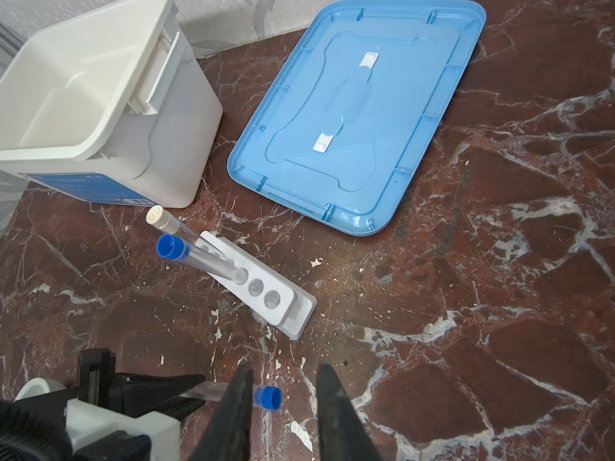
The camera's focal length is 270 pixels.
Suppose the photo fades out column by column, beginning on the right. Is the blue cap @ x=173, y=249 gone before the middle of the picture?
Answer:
no
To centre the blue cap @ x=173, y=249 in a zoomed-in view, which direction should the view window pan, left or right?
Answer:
left
